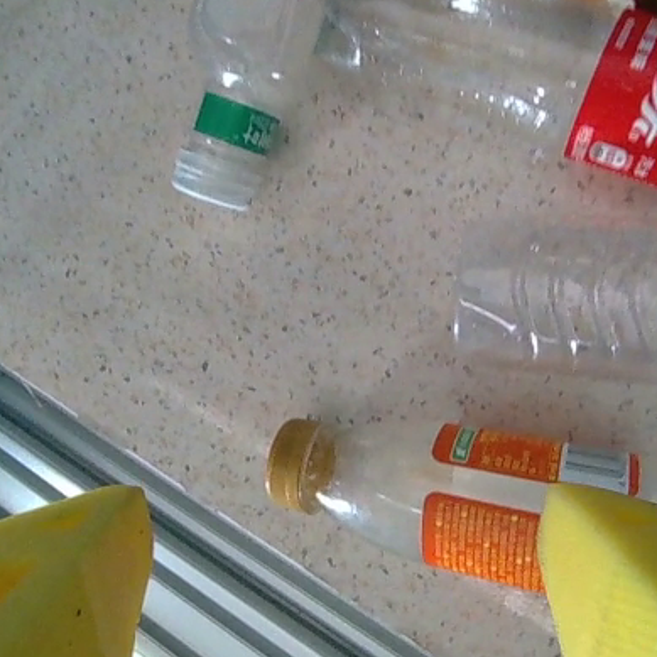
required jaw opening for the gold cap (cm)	2.9
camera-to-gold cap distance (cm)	28.2
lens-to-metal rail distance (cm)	37.4
